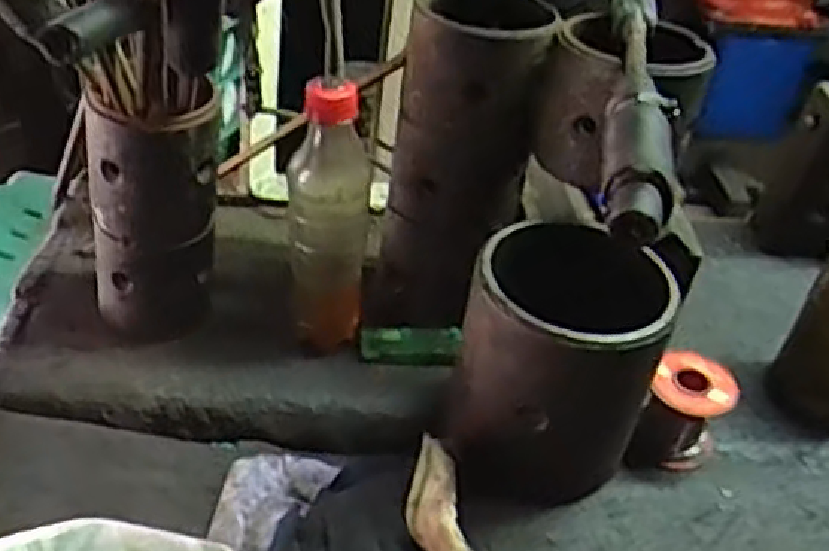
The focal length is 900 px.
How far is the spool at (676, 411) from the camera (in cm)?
55.4
